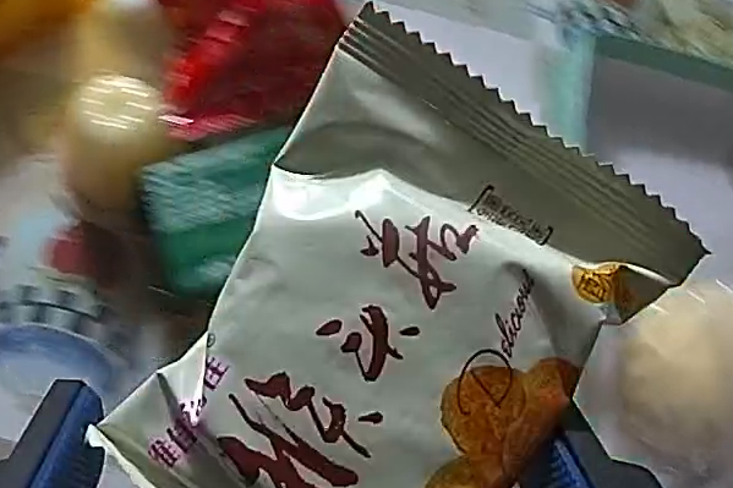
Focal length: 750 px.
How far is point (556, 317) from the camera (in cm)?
9.8
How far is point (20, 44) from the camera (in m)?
0.251
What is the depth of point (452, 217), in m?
0.105
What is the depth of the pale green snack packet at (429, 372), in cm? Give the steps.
True size ≈ 5.1 cm
Edges: (245, 246), (539, 447)
Apparent size = √((539 − 245)² + (447 − 246)²) = 356 px
Distance from the camera = focal length × true size ÷ apparent size = 750 × 5.1 ÷ 356 = 10.7 cm
